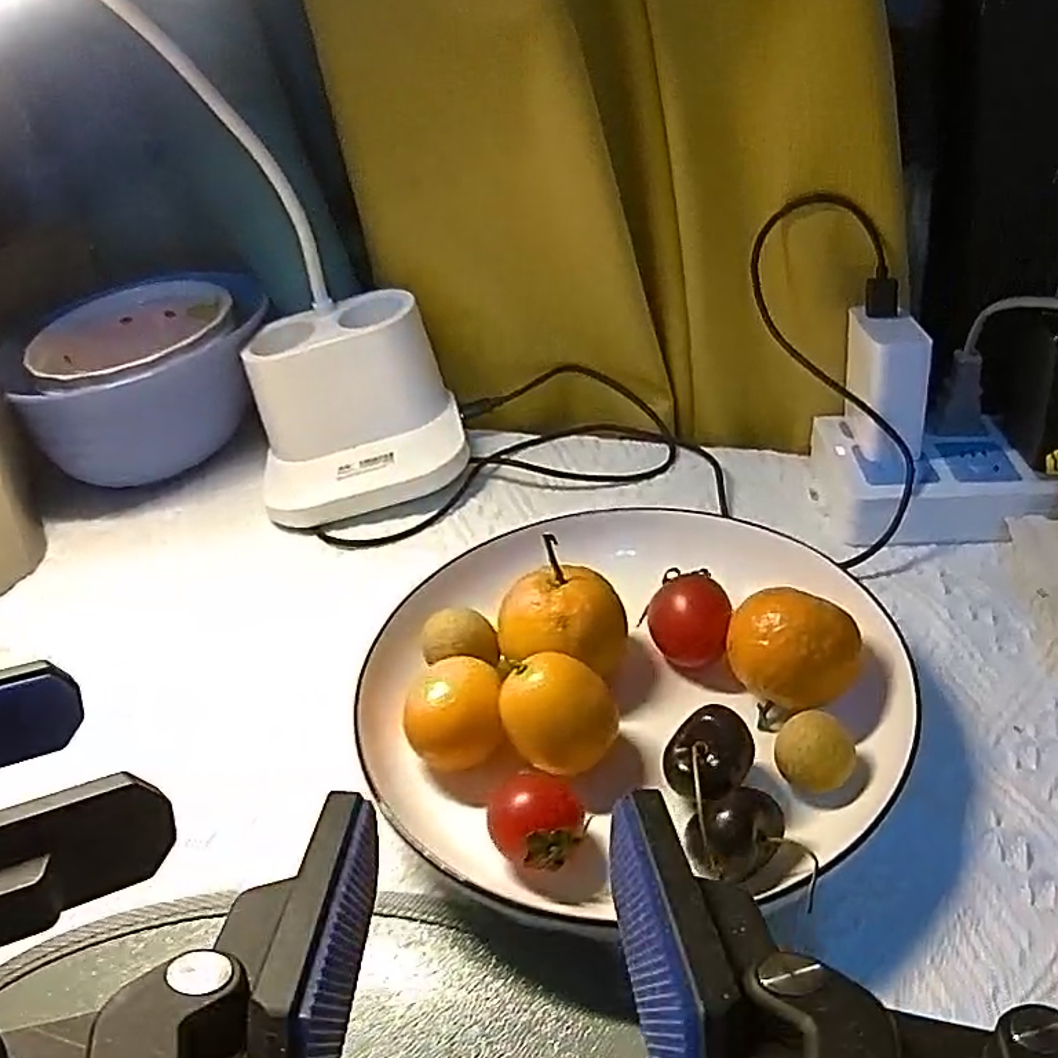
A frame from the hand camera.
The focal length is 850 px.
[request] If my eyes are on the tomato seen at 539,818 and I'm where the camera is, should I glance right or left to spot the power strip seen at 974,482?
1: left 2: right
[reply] 2
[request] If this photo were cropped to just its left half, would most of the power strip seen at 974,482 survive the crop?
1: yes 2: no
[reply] 2
